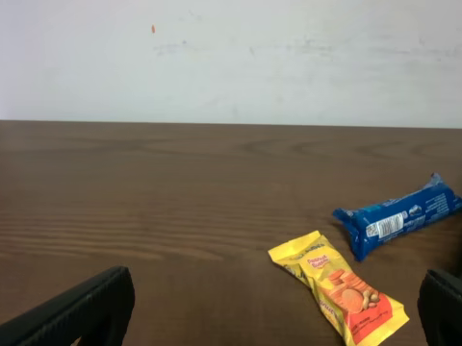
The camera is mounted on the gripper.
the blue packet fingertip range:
25.0cm
